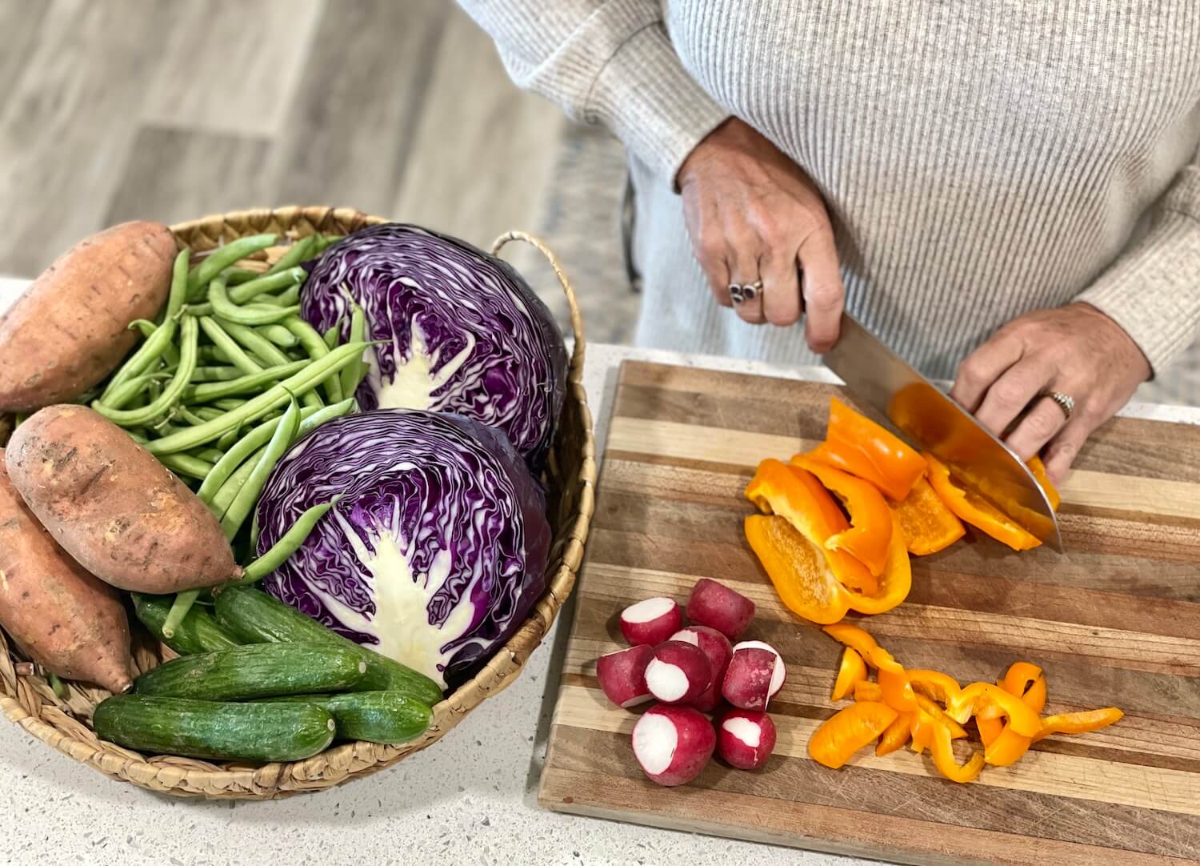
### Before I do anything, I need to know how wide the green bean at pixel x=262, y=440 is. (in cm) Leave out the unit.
1.0

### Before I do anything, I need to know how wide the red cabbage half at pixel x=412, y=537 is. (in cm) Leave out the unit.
14.6

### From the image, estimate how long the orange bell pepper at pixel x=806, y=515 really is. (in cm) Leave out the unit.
9.4

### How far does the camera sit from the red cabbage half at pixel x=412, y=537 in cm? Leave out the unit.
82.6

